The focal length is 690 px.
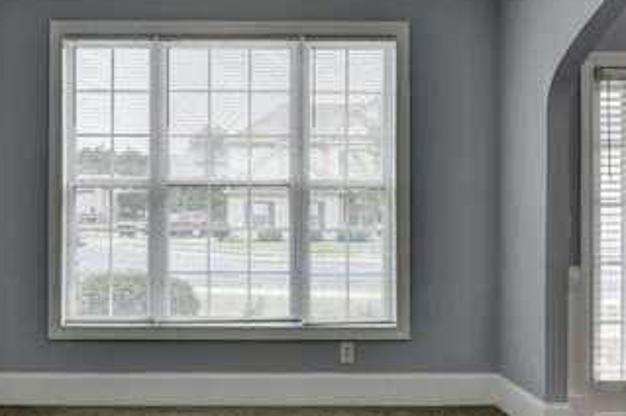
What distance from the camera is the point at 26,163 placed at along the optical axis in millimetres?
4013

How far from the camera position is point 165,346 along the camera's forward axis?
417cm

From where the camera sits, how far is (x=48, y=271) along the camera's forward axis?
403 cm

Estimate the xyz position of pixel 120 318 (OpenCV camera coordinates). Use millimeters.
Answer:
(-1175, 677, 4098)

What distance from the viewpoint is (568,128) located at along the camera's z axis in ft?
13.1

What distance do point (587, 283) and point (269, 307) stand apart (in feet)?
5.94

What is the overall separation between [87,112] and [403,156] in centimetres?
195

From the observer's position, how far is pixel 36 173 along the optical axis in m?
4.02

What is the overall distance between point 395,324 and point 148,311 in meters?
1.51

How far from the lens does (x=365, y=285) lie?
14.2 feet

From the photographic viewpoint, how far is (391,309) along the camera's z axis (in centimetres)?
436

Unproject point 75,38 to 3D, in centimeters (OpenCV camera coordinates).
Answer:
(-145, -104, 401)

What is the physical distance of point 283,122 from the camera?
424cm

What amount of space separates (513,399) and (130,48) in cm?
305

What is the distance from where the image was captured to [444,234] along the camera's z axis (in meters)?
4.41

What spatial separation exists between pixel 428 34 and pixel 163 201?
75.8 inches

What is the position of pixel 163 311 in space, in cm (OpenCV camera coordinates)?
(-92, 63, 414)

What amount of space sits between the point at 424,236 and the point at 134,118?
1.93 meters
